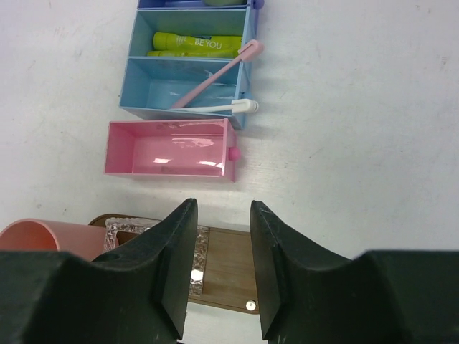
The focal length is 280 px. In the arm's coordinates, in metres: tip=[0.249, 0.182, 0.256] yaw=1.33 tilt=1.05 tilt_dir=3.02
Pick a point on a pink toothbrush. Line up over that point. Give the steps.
Pink toothbrush: pixel (254, 48)
Where the gripper would land: (263, 215)
Offset right in the image ≈ 0.002 m
Offset up in the image ≈ 0.193 m
Image right, in the arm's axes = (cos(yaw), sin(yaw)) = (cos(1.33), sin(1.33)) = (0.238, 0.971)
Image up, in the arm's axes = (-sin(yaw), cos(yaw)) = (-0.971, 0.238)
Move = offset right × image right + offset up × image up = 0.002 × (0.238, 0.971) + 0.193 × (-0.971, 0.238) = (-0.187, 0.048) m
New position = tip + move = (0.249, 0.182) + (-0.187, 0.048) = (0.062, 0.230) m
Length of the move = √((-0.187)² + 0.048²) = 0.193 m
Lined up to begin with (within 0.02 m)? 0.193 ≥ 0.02, so no
